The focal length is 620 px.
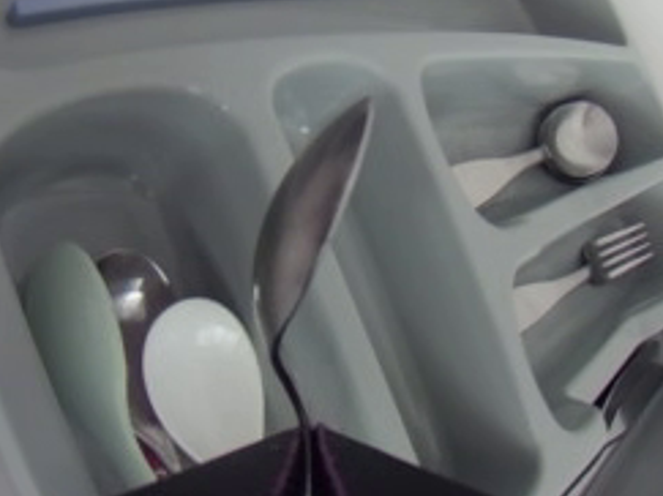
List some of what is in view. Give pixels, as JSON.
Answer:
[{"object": "spoon", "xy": [306, 227]}]

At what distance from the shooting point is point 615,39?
12.48 inches

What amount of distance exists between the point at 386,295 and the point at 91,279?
0.285ft

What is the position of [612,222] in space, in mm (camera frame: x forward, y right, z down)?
(328, 160, -16)

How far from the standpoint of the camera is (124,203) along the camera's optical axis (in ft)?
0.474

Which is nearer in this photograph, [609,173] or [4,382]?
[4,382]

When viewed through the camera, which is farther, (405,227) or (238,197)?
(405,227)

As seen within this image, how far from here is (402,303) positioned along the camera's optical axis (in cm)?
17.4

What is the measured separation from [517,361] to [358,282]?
0.050 m

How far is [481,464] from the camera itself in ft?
0.535

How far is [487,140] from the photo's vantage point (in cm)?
27.1

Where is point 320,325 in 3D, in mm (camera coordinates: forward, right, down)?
(131, -2, 16)

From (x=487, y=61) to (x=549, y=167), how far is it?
122mm

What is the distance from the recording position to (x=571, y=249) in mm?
290

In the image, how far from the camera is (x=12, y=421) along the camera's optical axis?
90mm

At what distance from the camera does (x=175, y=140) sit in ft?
0.442

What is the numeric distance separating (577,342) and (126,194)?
0.651 ft

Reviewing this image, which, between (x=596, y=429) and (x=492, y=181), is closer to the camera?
(x=596, y=429)
